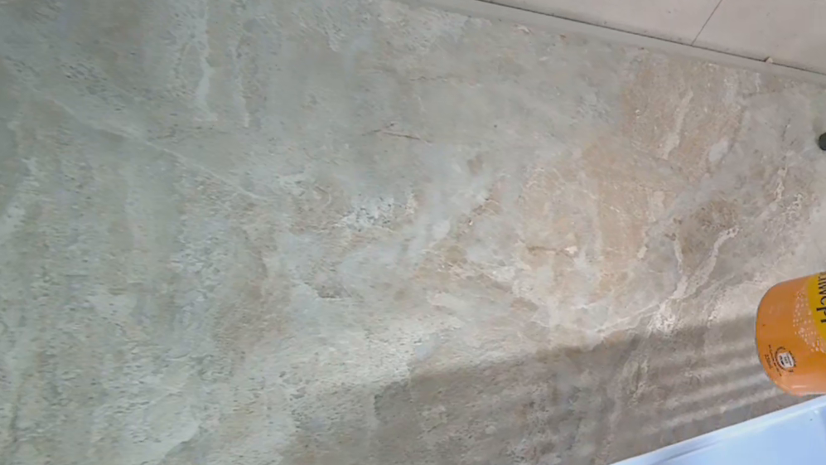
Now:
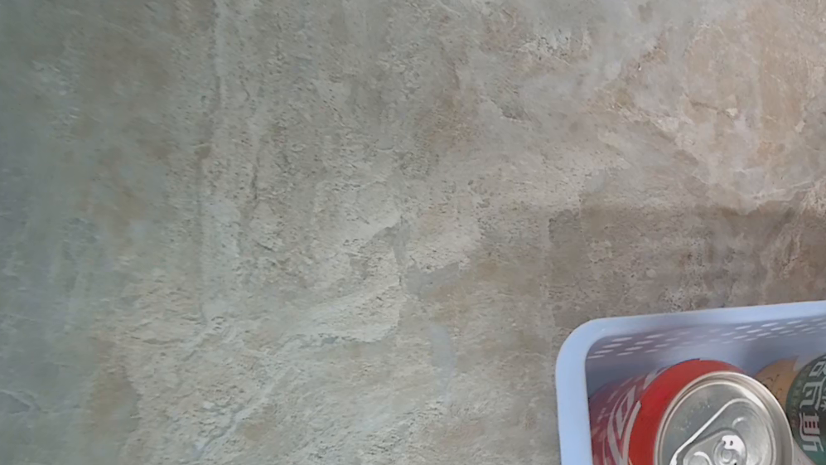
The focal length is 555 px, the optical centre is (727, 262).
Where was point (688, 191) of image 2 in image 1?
[528, 337]
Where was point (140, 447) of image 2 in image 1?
out of view
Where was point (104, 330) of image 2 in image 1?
out of view
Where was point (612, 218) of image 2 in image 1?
[444, 382]
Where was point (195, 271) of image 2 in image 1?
out of view
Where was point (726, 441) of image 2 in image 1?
out of view
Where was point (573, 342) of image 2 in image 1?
out of view
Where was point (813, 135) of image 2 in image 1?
[656, 259]
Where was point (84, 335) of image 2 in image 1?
out of view
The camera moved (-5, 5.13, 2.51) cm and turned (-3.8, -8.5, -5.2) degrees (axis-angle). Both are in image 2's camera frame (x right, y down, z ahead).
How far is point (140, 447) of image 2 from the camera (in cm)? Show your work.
In image 1: out of view, so can't triangulate
Depth ~ 20.6 cm
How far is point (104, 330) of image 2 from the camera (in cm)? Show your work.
In image 1: out of view, so can't triangulate
Depth ~ 20.8 cm
